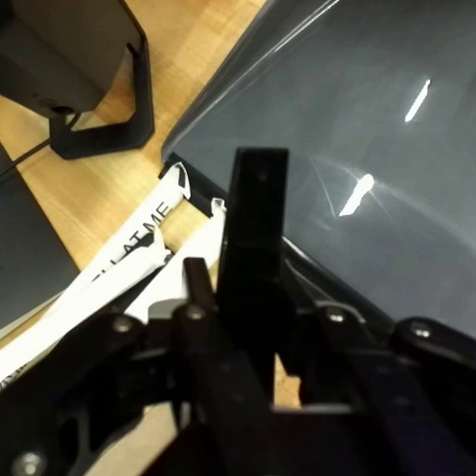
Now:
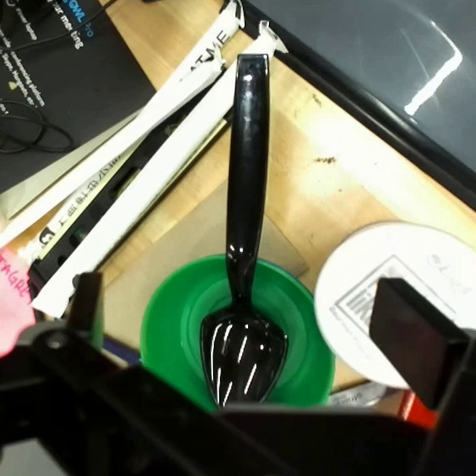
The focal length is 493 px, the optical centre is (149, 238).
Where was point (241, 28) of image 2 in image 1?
[186, 198]
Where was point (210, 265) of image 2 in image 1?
out of view
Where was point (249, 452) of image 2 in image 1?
on the gripper
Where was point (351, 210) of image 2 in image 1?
hidden
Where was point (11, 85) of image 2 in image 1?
out of view
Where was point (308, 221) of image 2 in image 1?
hidden
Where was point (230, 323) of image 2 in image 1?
out of view
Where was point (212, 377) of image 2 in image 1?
out of view
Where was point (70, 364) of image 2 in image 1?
on the gripper
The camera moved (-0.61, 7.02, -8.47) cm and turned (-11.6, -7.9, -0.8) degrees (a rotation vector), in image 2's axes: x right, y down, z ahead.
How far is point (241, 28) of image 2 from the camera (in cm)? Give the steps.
Match in image 1: (186, 198)
Lens distortion: small
Corrected for the turn = (186, 198) rotated by (11.6, 7.9, 0.8) degrees = (260, 93)
Disparity in y = 93 - 28 = 65 px
Pixels from centre = 93 - 238 = -145 px
Depth = (focal length * move down - pixels from centre * move ahead) / disparity = (493 * 7.02 - (-145) * (-8.47)) / 65 = (3460.86 - 1228.15) / 65 = 2232.71 / 65 = 34.3 cm
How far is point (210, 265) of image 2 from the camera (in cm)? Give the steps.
Match in image 1: out of view, so can't triangulate
Depth ≈ 32.6 cm
